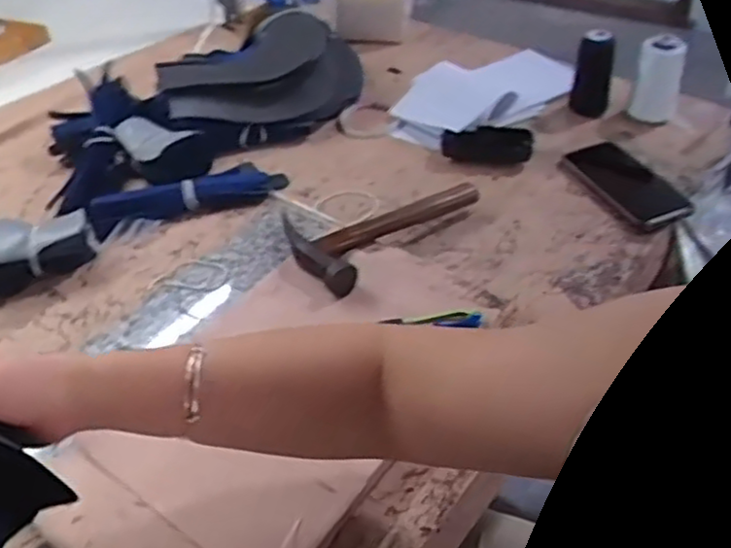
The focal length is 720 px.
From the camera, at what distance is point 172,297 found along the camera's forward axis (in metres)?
0.70

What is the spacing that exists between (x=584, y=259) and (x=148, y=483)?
471 mm

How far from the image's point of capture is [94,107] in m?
0.89

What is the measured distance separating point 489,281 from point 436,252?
0.07 m

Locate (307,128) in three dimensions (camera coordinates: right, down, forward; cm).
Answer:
(-7.4, -18.7, 92.6)

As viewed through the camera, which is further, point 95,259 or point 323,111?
point 323,111

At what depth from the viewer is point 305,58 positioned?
91.8 centimetres

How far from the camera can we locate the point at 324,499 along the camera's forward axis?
529 mm

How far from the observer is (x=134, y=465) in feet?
1.82

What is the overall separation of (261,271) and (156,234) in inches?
5.97

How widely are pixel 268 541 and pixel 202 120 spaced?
0.55 meters

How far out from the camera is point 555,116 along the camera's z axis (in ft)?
3.11

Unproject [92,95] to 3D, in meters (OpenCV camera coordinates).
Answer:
(-0.338, -0.221, 0.892)

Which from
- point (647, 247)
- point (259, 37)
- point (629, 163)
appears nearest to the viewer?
point (647, 247)

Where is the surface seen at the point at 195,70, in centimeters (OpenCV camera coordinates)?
(-22.0, -26.4, 93.2)

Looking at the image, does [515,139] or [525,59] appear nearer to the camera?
[515,139]

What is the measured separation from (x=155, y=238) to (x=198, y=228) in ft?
0.16

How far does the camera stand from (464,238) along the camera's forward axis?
0.78m

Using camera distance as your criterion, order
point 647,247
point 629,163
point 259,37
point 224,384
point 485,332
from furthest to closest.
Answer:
point 259,37, point 629,163, point 647,247, point 485,332, point 224,384

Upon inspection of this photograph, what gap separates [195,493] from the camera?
1.758 feet

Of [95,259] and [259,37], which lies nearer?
[95,259]

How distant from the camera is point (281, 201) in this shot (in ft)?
2.69

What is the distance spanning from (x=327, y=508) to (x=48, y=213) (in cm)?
51.2
